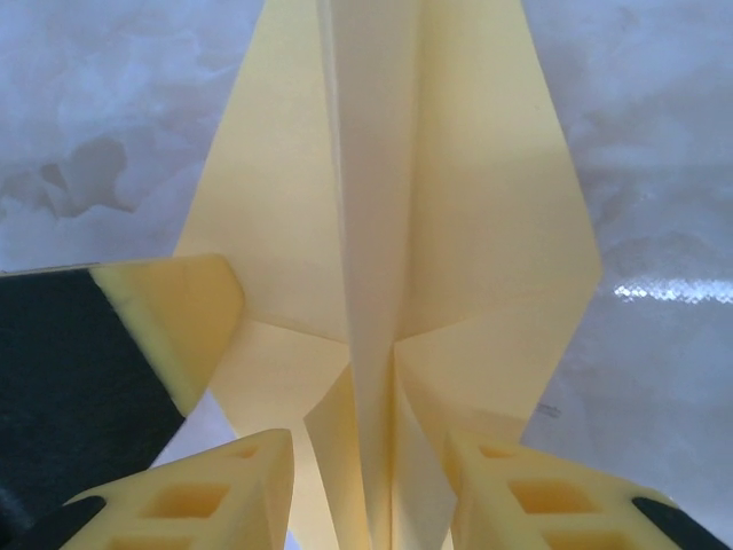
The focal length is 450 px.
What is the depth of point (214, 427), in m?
0.145
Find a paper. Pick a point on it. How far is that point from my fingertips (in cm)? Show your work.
Where the fingertips would meet: at (369, 450), depth: about 9.3 cm
Paper: at (391, 201), depth: about 12.4 cm
Ahead = object depth - fingertip depth = 12.4 - 9.3 = 3.1 cm
Right of the fingertips: about 0.6 cm
Down from the fingertips: about -5.7 cm
Total distance = sqrt(ahead^2 + right^2 + down^2) = sqrt(3.1^2 + 0.6^2 + (-5.7)^2) = 6.5 cm
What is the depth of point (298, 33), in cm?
12.8
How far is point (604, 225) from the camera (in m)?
0.113
